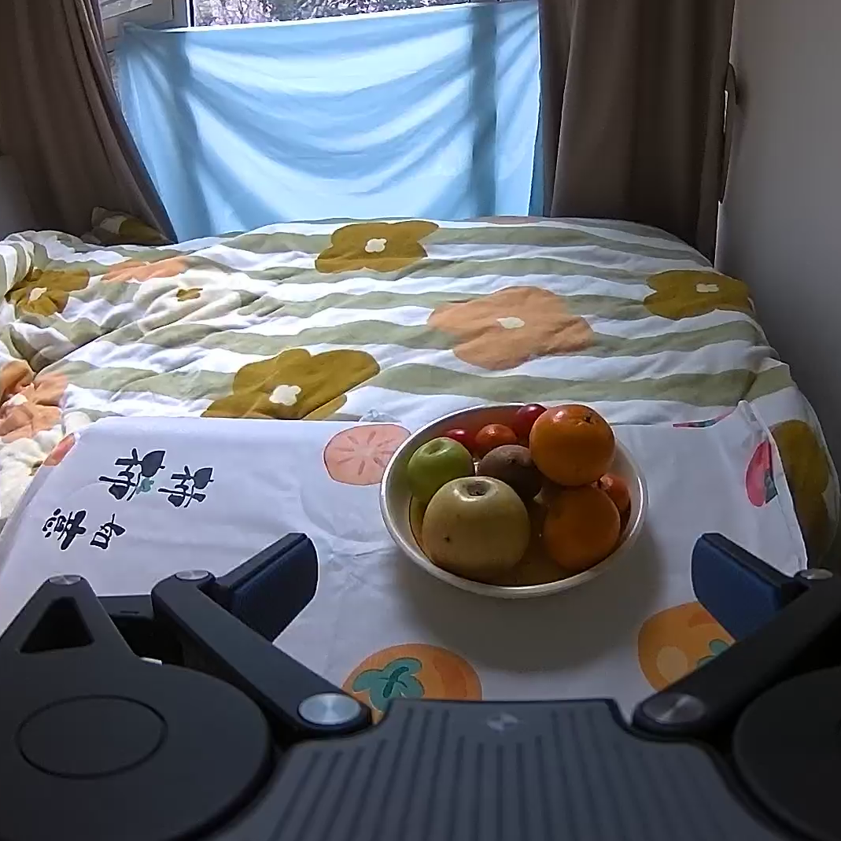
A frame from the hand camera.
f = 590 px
### To blur out the part of the metal bowl at pixel (630,523) for privacy, which half of the image should I blur, left or right?
right

### Rotate the picture 90 degrees clockwise: which edge, top or bottom, is the white fruit-print cloth at pixel (193,547) now closer to?
top

